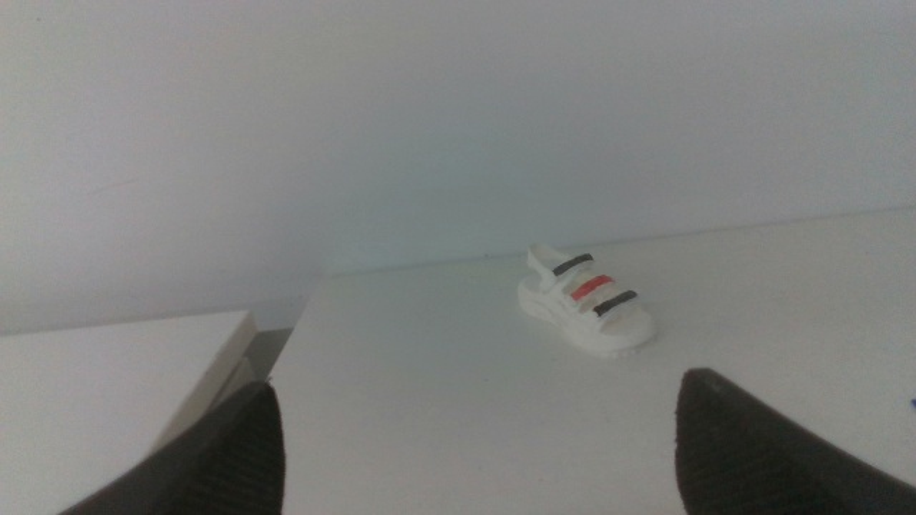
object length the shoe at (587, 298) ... 11.2 cm
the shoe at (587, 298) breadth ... 5.4 cm
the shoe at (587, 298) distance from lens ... 47.4 cm
